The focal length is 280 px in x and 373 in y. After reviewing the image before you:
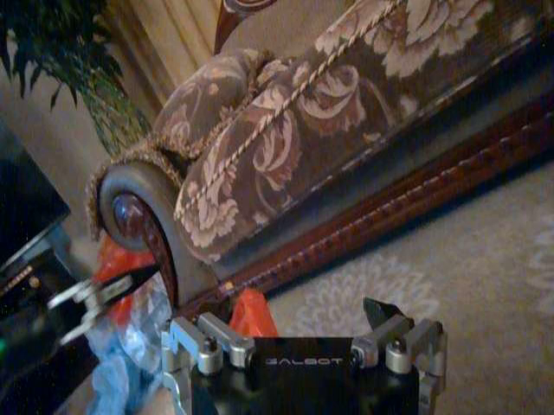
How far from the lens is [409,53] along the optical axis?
52.3 cm

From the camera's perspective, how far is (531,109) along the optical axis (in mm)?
581

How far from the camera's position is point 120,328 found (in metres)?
1.145

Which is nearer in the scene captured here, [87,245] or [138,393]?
[138,393]

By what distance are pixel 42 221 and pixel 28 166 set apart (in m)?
0.285

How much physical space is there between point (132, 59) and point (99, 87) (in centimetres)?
68.1

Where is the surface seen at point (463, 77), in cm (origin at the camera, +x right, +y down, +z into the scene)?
(33.1, -18.4, 50.5)

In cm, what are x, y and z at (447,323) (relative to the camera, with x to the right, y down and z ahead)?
(34.1, 16.9, 56.8)

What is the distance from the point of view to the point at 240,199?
2.398 ft

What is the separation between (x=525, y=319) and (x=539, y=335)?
30 mm

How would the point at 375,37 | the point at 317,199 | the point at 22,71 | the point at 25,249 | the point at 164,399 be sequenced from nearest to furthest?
1. the point at 375,37
2. the point at 317,199
3. the point at 164,399
4. the point at 22,71
5. the point at 25,249

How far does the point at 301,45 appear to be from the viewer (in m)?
1.325

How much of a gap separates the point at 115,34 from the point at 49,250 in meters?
1.347

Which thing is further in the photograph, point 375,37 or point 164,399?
point 164,399

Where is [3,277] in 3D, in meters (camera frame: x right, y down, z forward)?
(-1.721, 0.304, 1.739)

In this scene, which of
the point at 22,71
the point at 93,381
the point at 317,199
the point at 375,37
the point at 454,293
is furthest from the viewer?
the point at 22,71

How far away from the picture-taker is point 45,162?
2.028 m

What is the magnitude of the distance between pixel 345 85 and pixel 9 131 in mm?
2232

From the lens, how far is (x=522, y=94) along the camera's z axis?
577mm

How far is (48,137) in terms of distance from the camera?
2.058 meters

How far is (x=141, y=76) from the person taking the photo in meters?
2.336

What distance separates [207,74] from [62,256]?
190.1 centimetres

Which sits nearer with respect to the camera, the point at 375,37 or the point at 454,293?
the point at 375,37
